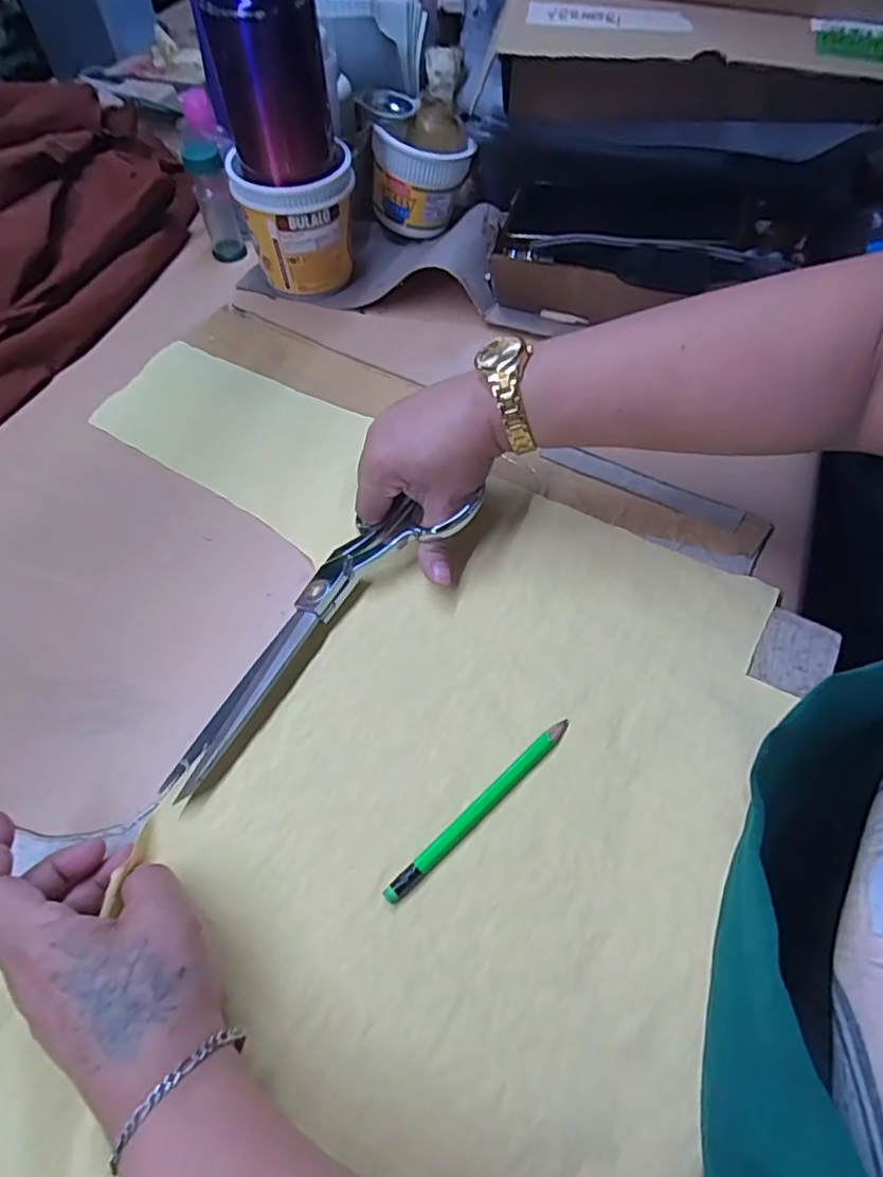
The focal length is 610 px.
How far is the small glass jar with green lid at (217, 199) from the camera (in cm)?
52.0
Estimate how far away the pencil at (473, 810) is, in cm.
29.6
